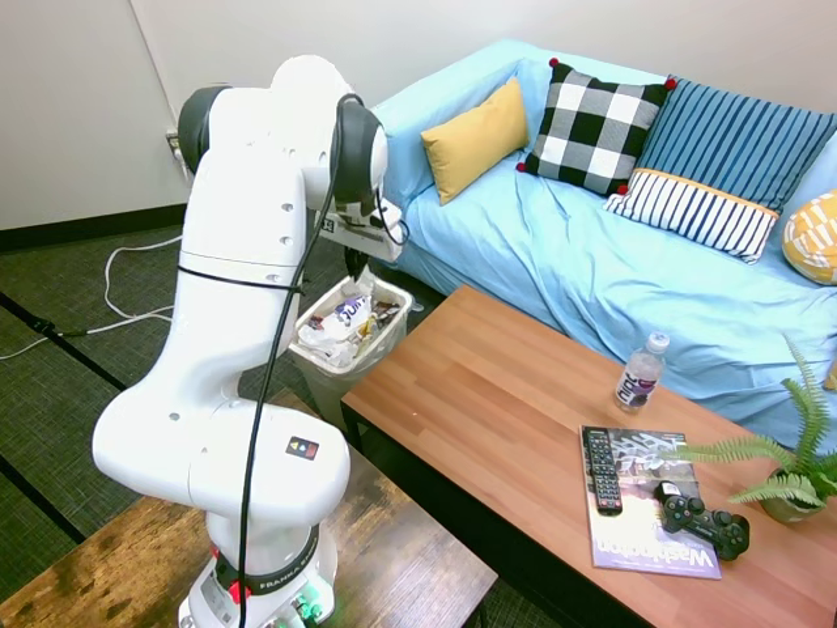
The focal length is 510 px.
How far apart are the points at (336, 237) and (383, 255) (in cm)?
11.8
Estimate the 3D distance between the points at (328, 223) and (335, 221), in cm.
1.9
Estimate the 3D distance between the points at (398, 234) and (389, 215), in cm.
4.8
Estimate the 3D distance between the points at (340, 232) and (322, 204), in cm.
18.4
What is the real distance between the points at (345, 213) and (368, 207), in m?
0.045
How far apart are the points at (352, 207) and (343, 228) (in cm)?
18.6
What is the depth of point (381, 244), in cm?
107.2
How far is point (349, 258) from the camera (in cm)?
114.4
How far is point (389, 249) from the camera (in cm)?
106.5
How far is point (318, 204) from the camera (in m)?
0.921
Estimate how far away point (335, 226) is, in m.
1.102
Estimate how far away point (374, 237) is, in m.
1.073
